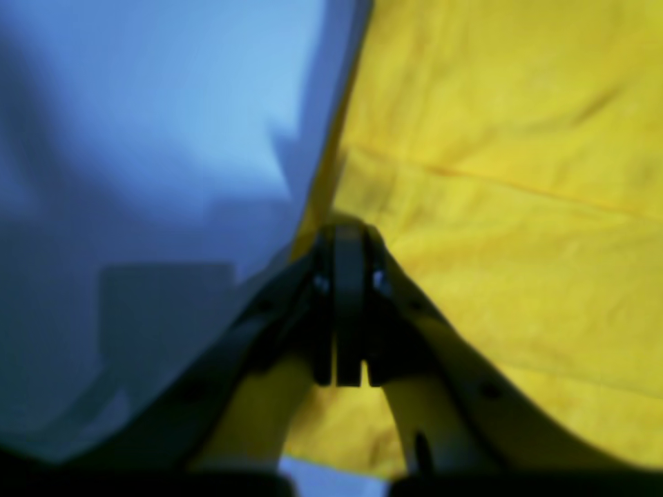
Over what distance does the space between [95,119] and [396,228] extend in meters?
0.108

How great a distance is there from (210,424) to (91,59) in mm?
130

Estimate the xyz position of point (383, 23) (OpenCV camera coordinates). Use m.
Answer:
(0.016, -0.068, 0.113)

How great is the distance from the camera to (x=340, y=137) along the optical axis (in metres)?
0.120

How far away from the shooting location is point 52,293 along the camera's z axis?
13.8cm

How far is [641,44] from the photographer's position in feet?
0.367

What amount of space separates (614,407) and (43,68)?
0.772 feet

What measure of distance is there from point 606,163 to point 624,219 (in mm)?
21

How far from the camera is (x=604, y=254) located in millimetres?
129

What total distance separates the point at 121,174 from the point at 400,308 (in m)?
0.106

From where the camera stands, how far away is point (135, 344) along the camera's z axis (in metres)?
0.135

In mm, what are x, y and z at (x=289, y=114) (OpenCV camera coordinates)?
(-13, -43, 121)

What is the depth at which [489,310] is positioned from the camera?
0.440 ft

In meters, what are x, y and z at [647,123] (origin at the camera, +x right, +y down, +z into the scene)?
(0.103, -0.041, 0.119)

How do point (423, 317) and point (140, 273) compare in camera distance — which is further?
point (140, 273)

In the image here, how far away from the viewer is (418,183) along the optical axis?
12.4 centimetres

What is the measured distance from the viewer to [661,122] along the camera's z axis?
4.65 inches

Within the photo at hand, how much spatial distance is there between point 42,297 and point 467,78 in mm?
166

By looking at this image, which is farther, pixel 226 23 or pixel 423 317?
pixel 226 23

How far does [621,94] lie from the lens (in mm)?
117
